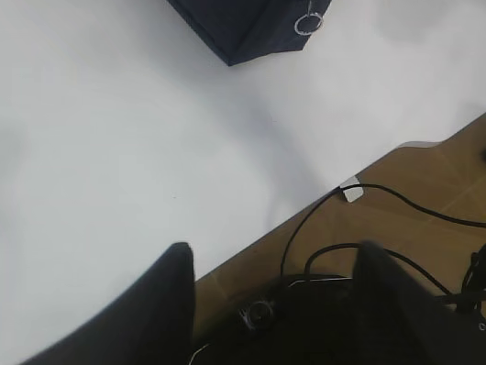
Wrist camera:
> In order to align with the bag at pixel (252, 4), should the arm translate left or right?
left
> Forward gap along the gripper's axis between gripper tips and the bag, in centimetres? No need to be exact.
32
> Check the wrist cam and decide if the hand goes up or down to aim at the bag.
up
